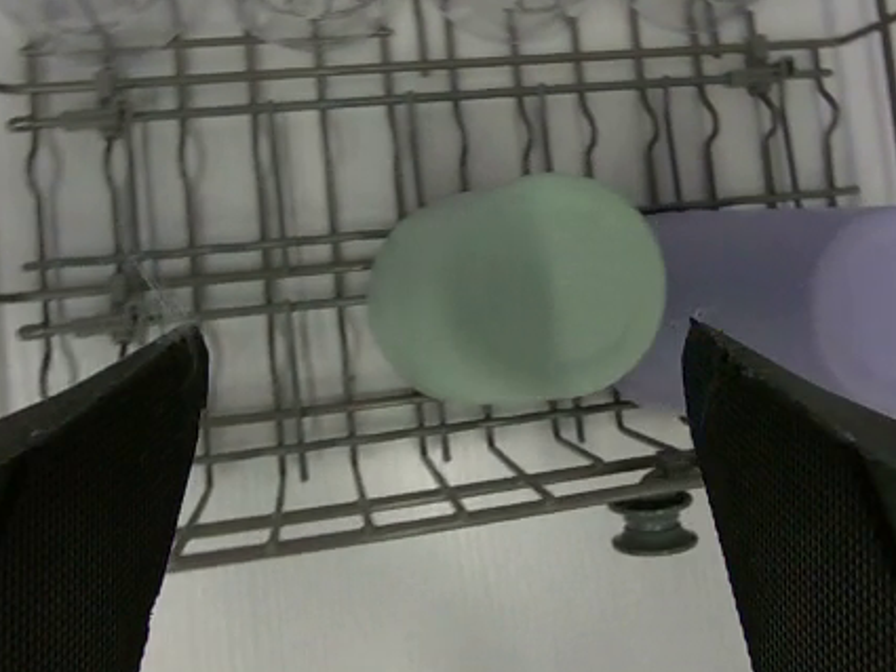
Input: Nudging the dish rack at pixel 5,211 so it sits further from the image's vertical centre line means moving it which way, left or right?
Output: left
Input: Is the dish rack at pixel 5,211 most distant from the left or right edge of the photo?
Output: right
